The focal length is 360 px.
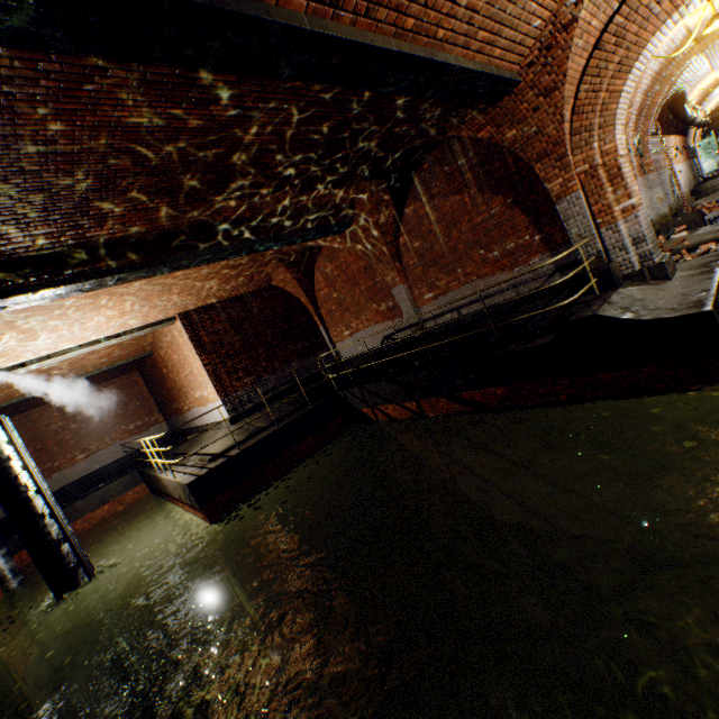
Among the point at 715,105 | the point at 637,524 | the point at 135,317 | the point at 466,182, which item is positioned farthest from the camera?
the point at 715,105

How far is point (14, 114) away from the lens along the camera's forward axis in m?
3.18

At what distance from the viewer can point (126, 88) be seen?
330 centimetres

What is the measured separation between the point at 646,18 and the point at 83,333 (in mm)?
13319

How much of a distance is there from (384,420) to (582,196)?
717 centimetres

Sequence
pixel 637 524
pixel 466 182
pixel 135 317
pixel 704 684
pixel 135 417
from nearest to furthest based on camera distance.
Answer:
1. pixel 704 684
2. pixel 637 524
3. pixel 466 182
4. pixel 135 317
5. pixel 135 417

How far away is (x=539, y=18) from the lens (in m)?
5.19

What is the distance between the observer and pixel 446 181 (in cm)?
893

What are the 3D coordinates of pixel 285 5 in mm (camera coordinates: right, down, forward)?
(-628, -3027, 3070)

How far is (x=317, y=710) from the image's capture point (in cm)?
737

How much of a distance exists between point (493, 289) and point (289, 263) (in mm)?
6889

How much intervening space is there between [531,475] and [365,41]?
8038 millimetres

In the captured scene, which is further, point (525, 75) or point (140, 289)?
point (140, 289)

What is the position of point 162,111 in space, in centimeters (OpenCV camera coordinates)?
(-211, -265, 384)

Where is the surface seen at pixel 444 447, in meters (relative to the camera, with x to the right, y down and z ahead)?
(2.21, 2.30, 9.38)

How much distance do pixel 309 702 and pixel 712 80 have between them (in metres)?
25.5

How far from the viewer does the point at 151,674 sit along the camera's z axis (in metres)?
9.18

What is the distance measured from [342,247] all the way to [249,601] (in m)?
10.2

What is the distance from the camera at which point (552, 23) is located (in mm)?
5383

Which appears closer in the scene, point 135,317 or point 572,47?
point 572,47

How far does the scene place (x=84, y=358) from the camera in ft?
42.2

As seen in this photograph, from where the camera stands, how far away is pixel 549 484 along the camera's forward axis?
761 centimetres

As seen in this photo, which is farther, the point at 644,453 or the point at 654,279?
the point at 654,279
